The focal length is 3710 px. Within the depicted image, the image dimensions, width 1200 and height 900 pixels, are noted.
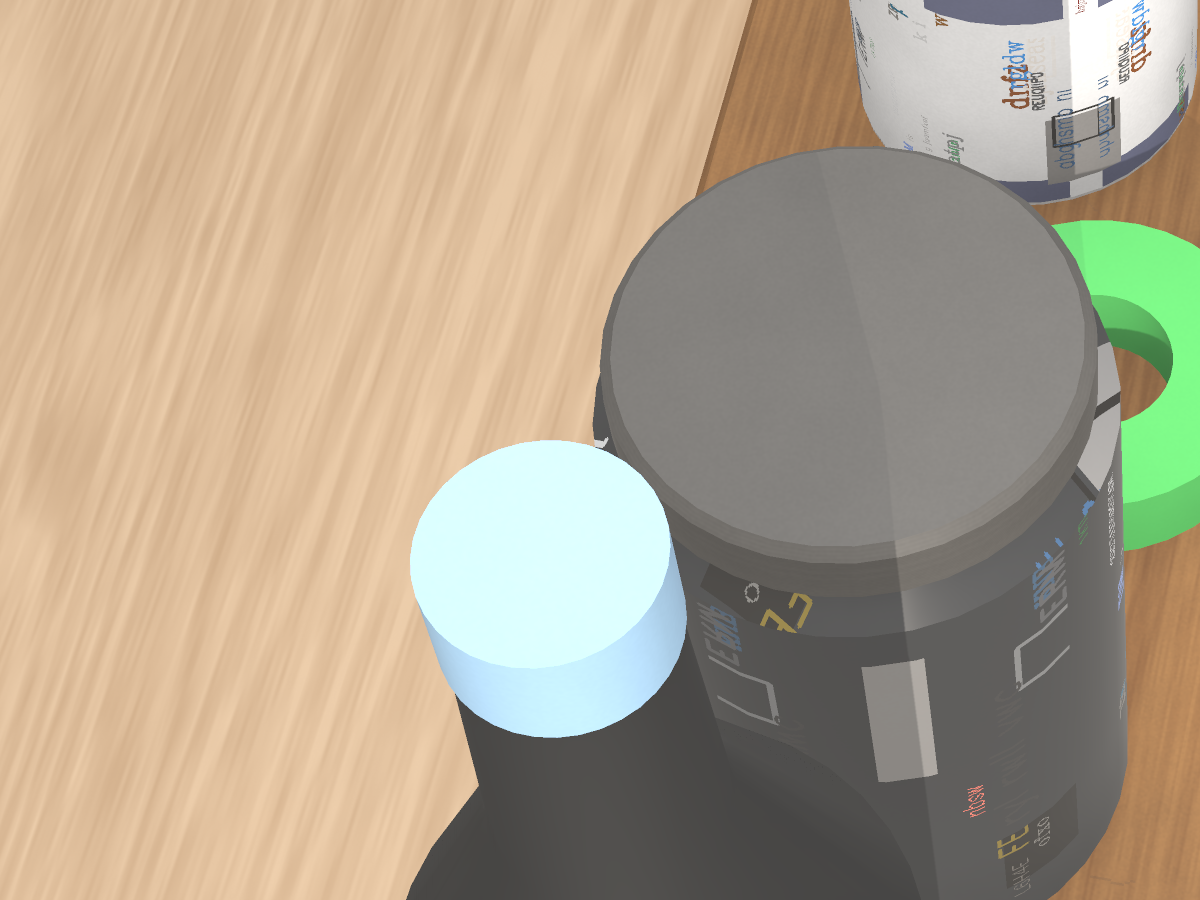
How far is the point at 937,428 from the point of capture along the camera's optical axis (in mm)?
600

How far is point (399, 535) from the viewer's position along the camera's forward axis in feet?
5.551

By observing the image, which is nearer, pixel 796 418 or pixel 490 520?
pixel 490 520

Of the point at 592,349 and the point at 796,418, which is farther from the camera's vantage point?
the point at 592,349

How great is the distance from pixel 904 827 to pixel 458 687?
24.9 cm

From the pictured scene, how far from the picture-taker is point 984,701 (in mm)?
633

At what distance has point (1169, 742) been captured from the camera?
73.3 cm

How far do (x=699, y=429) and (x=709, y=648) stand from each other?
0.140 ft

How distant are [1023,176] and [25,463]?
3.336ft

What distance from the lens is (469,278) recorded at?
176.2 cm

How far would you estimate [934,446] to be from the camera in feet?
1.964

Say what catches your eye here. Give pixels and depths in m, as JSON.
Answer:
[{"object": "jar", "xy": [892, 496], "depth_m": 0.595}]

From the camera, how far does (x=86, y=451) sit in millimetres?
1739

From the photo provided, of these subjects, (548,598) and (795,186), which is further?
(795,186)

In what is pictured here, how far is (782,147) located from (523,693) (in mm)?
414

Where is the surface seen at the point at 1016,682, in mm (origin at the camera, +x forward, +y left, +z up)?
(633, -71, -40)

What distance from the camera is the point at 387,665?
5.437 feet

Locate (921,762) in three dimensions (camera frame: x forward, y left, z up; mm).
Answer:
(644, -56, -54)
